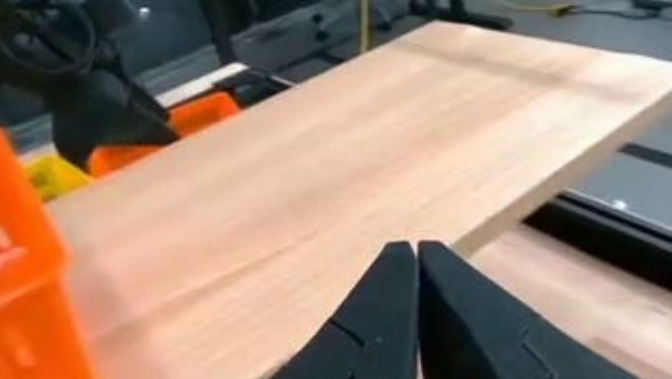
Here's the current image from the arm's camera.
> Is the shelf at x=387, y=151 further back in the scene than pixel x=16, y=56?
No
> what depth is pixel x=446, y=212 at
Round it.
10 in
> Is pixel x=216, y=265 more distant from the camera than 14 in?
No
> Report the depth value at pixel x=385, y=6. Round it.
150 in
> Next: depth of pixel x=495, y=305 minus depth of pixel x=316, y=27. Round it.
-144 in
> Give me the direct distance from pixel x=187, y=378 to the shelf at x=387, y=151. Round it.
6 in
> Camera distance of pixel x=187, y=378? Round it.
8 in
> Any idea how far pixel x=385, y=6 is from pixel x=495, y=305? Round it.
154 in
